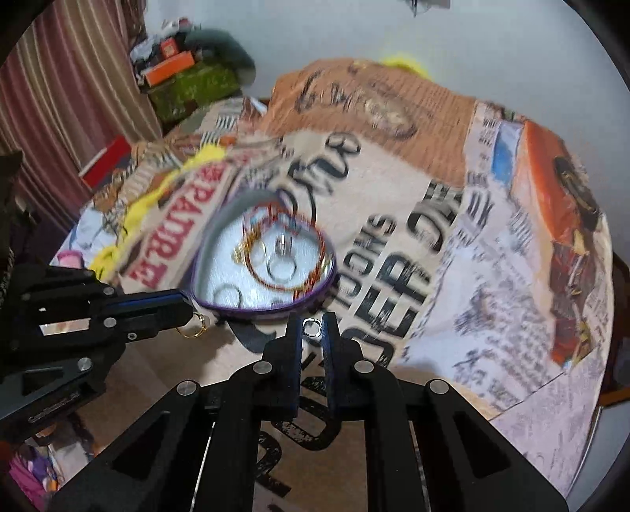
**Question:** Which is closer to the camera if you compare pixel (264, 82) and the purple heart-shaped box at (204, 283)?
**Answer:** the purple heart-shaped box at (204, 283)

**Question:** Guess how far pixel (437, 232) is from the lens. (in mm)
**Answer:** I'd estimate 187mm.

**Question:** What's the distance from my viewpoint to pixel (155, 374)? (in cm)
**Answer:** That's 14.5cm.

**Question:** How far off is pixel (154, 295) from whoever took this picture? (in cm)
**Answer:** Looks like 11.5cm.

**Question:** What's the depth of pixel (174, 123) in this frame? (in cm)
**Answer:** 127.1cm.

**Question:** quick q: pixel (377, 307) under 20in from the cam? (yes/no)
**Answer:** Yes

